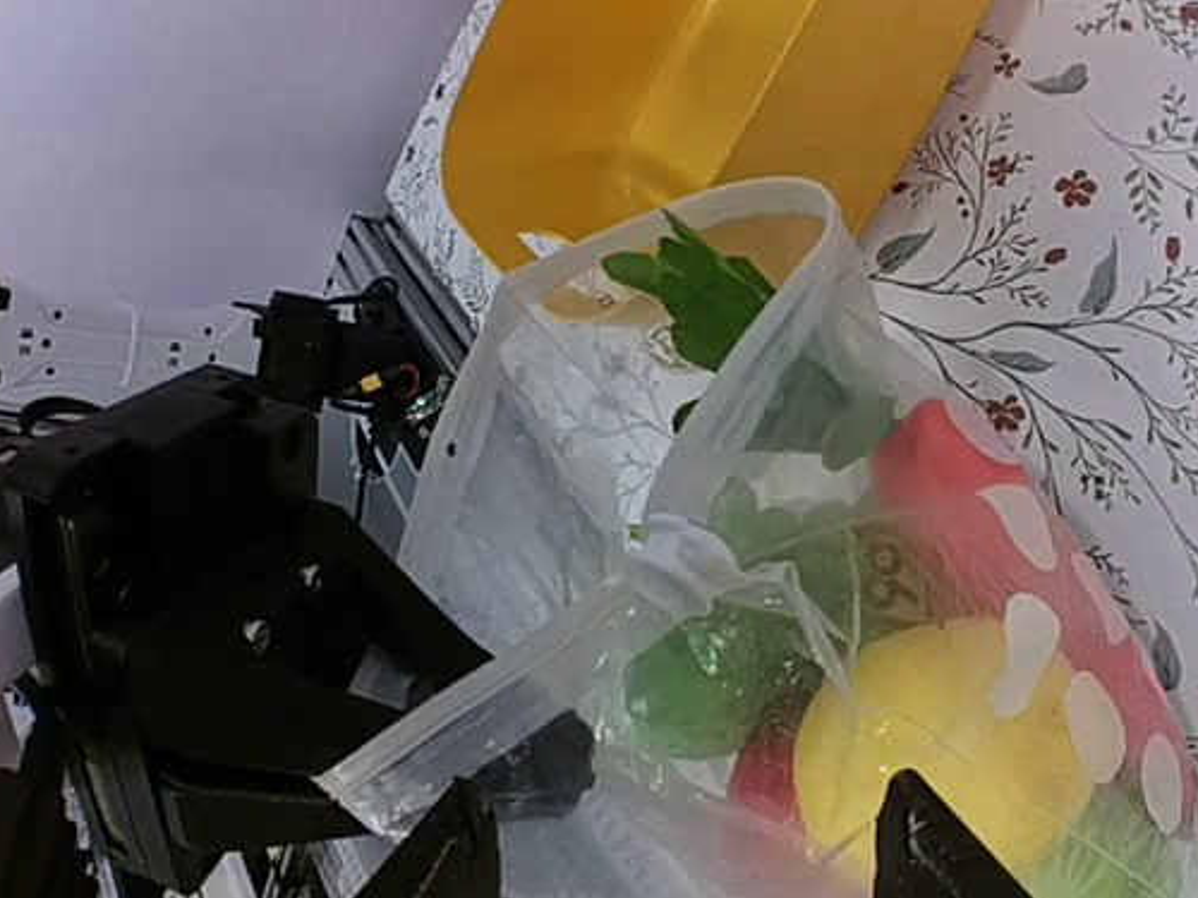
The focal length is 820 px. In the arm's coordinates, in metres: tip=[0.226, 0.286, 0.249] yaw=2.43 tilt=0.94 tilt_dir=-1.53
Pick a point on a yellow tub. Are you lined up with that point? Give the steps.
Yellow tub: pixel (741, 3)
Where the gripper would land if lowered vertically: (1123, 616)
Offset right in the picture ≈ -0.159 m
Offset up in the picture ≈ 0.336 m
Picture right, in the arm's axes = (cos(yaw), sin(yaw)) = (cos(2.43), sin(2.43)) = (-0.757, 0.653)
Picture up, in the arm's axes = (-sin(yaw), cos(yaw)) = (-0.653, -0.757)
Move = offset right × picture right + offset up × picture up = -0.159 × (-0.757, 0.653) + 0.336 × (-0.653, -0.757) = (-0.099, -0.358) m
Goal = tip + move = (0.226, 0.286) + (-0.099, -0.358) = (0.127, -0.072) m
Distance to move = √((-0.099)² + (-0.358)²) = 0.371 m
Lined up (within 0.02 m)? 0.371 ≥ 0.02, so no
